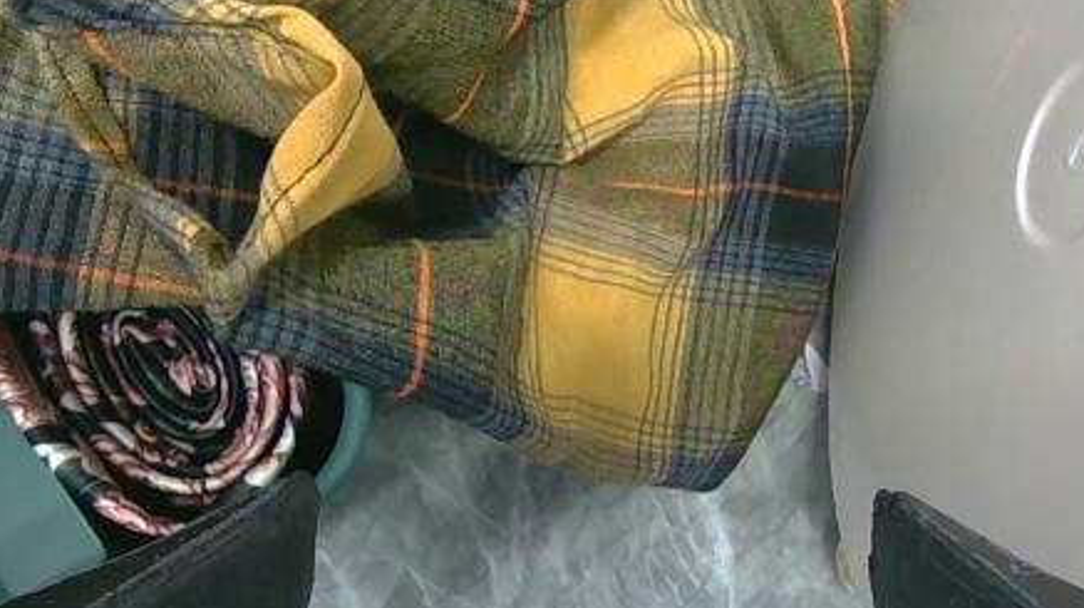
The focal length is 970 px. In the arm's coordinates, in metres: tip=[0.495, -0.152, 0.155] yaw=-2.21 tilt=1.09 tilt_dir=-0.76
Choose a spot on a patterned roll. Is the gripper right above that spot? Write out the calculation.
Patterned roll: pixel (155, 423)
Where the gripper would land: (507, 545)
Error right in the picture: about -0.087 m
Error up in the picture: about 0.025 m
Picture right, in the arm's axes = (cos(yaw), sin(yaw)) = (cos(-2.21), sin(-2.21)) = (-0.597, -0.803)
Picture up, in the arm's axes = (-sin(yaw), cos(yaw)) = (0.803, -0.597)
Move = error right * picture right + error up * picture up = -0.087 * (-0.597, -0.803) + 0.025 * (0.803, -0.597) = (0.072, 0.055) m
Target = tip + move = (0.495, -0.152) + (0.072, 0.055) = (0.567, -0.097) m
Length of the move = sqrt(0.072^2 + 0.055^2) = 0.091 m
Lined up (within 0.02 m)? 0.091 >= 0.02, so no
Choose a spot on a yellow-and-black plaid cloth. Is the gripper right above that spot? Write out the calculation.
Yellow-and-black plaid cloth: pixel (470, 90)
Where the gripper would land: (507, 545)
Error right in the picture: about -0.019 m
Error up in the picture: about 0.091 m
Picture right, in the arm's axes = (cos(yaw), sin(yaw)) = (cos(-2.21), sin(-2.21)) = (-0.597, -0.803)
Picture up, in the arm's axes = (-sin(yaw), cos(yaw)) = (0.803, -0.597)
Move = error right * picture right + error up * picture up = -0.019 * (-0.597, -0.803) + 0.091 * (0.803, -0.597) = (0.084, -0.039) m
Target = tip + move = (0.495, -0.152) + (0.084, -0.039) = (0.579, -0.191) m
Length of the move = sqrt(0.084^2 + (-0.039)^2) = 0.093 m
Lined up (within 0.02 m)? 0.093 >= 0.02, so no
